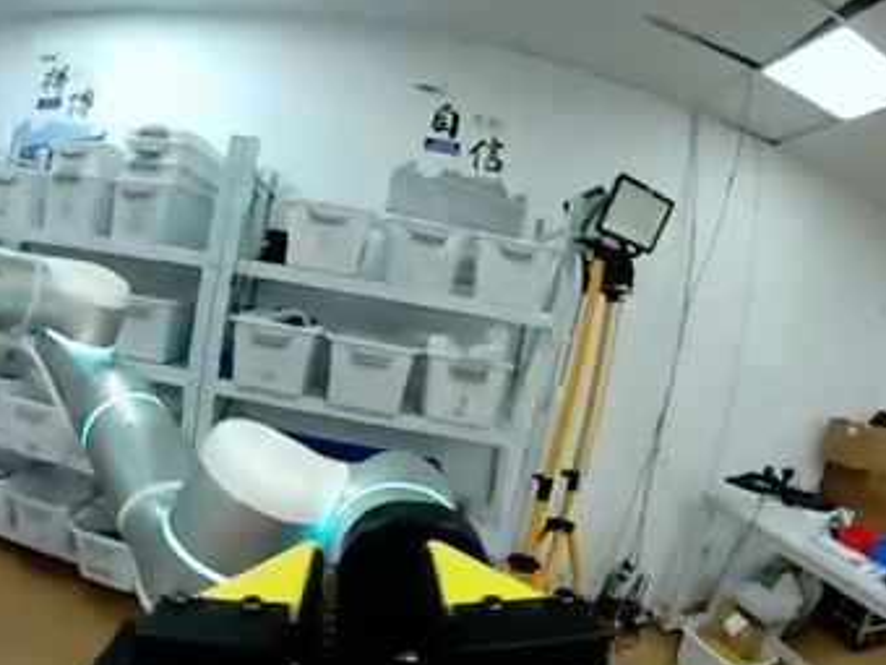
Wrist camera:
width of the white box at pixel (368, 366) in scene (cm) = 25.7
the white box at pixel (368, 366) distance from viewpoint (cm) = 174.3
